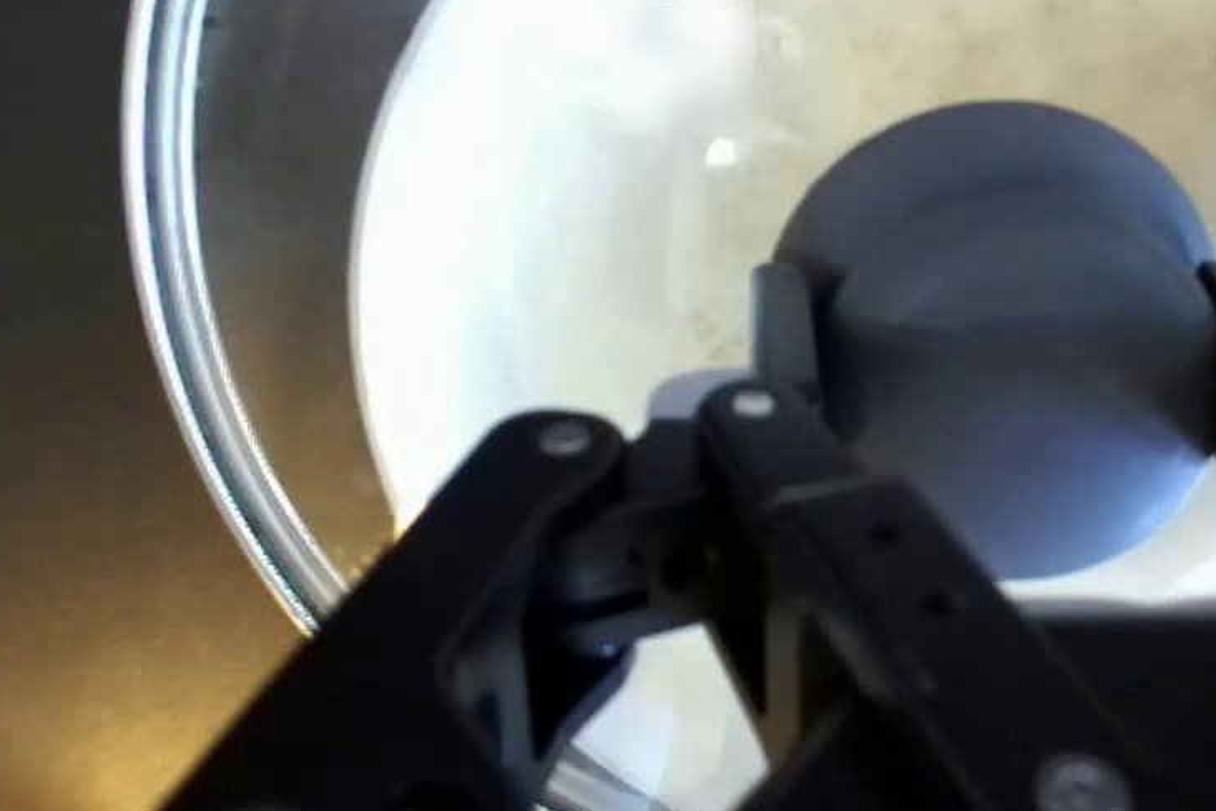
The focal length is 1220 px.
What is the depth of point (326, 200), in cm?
32.1
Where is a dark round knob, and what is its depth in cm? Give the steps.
Location: (1020, 341)
Endpoints: (838, 164), (1199, 476)
Size in the image = sqrt((1199 - 838)**2 + (476 - 164)**2) = 477 px
True size ~ 6.0 cm
Distance from the camera = focal length * true size / size in the image = 1220 * 6.0 / 477 = 15.3 cm
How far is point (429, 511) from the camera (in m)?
0.106
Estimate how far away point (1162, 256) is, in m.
0.150
